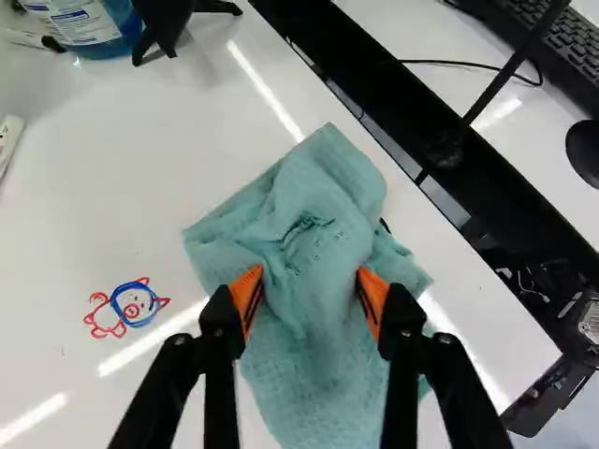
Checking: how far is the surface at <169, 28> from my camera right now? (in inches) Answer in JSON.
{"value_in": 8.3}

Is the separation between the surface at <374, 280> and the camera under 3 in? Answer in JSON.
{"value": false}

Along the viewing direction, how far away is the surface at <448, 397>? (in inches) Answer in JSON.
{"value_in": 3.6}

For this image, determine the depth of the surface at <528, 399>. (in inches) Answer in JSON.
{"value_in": 26.5}

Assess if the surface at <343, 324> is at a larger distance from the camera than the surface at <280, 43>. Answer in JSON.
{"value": false}

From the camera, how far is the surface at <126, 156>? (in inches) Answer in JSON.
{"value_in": 9.7}

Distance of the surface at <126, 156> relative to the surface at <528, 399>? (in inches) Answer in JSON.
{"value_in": 46.0}

